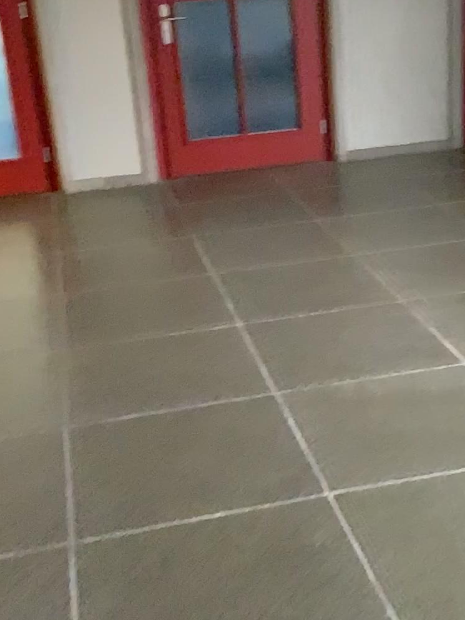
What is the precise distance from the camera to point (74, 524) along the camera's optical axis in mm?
2690

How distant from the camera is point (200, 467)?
9.55 feet

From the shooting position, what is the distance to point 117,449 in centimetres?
306

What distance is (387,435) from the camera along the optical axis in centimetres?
300

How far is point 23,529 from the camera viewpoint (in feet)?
8.84

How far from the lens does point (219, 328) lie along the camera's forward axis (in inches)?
155

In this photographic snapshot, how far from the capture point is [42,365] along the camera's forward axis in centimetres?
373

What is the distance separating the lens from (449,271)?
4.33 metres

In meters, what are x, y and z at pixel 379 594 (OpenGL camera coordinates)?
(0.34, -0.66, -2.29)

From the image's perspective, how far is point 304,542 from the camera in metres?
2.52
